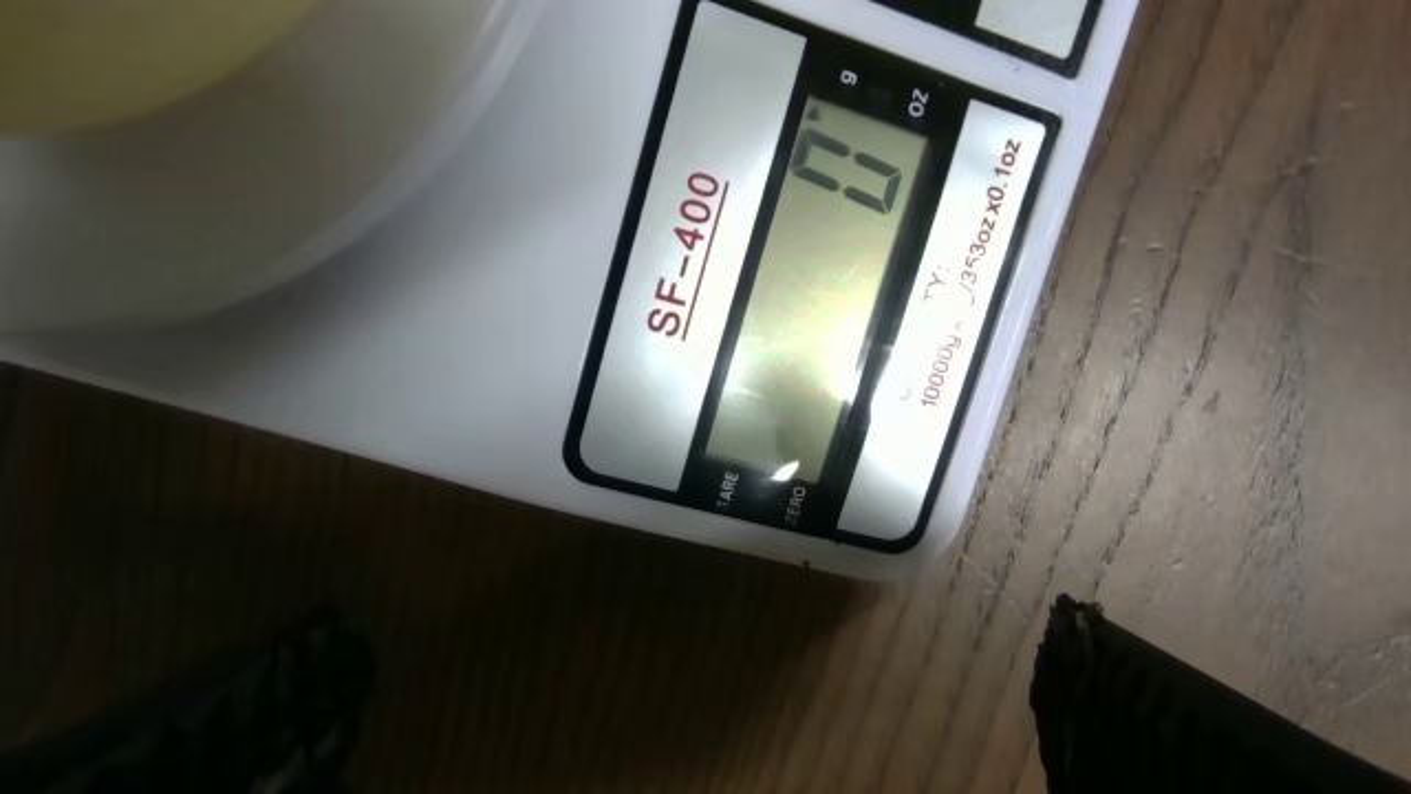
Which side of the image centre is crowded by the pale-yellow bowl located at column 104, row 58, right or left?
left

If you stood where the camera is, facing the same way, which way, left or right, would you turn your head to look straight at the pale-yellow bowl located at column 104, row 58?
left

